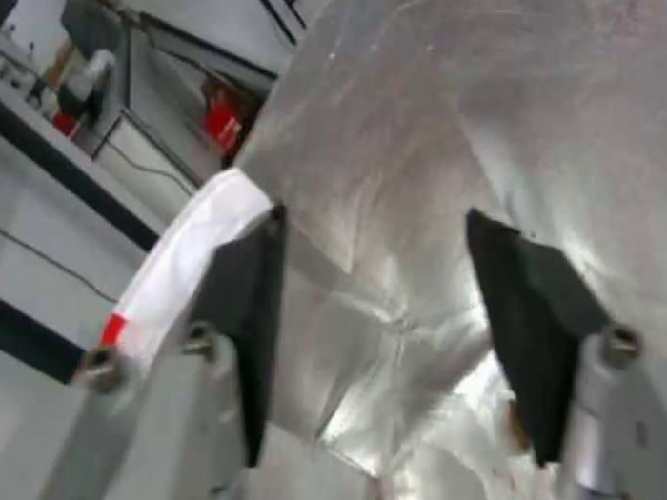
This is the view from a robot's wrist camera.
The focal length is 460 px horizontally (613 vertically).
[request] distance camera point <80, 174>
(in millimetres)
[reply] 1311
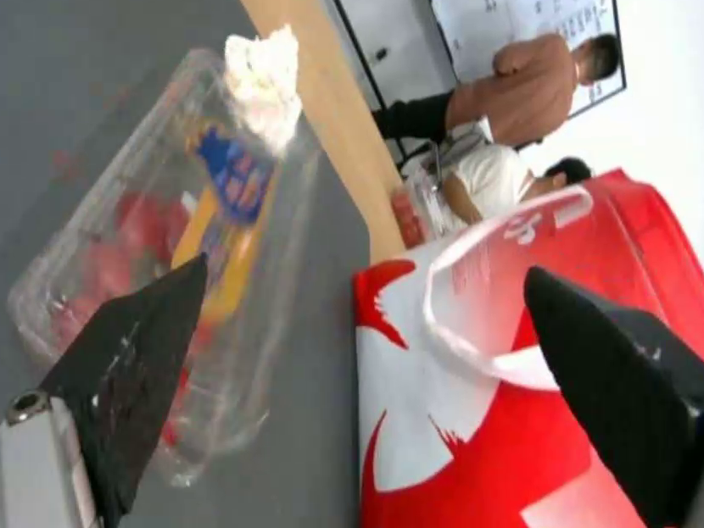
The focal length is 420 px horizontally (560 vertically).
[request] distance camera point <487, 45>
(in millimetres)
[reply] 2881
